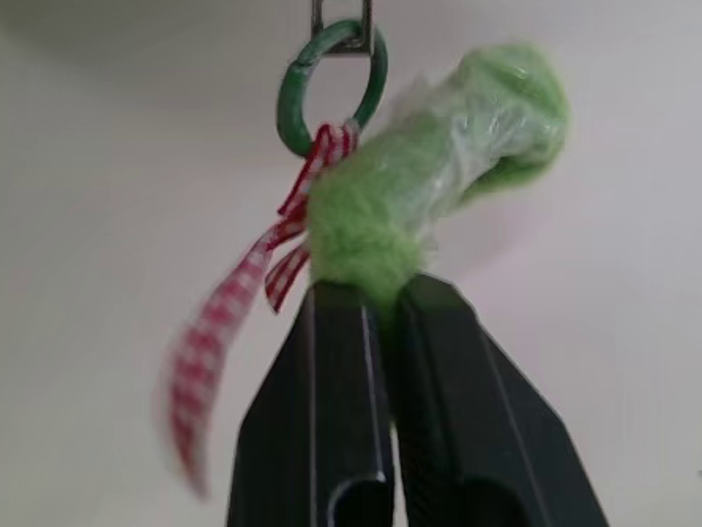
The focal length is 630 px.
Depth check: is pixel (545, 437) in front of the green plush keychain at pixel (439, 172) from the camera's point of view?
yes
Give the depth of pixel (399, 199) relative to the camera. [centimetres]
9.5 cm
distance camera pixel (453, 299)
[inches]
3.2 in
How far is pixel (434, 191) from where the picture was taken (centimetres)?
9.9 cm
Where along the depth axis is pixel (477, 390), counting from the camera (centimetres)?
6.9 cm
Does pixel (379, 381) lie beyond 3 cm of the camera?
yes
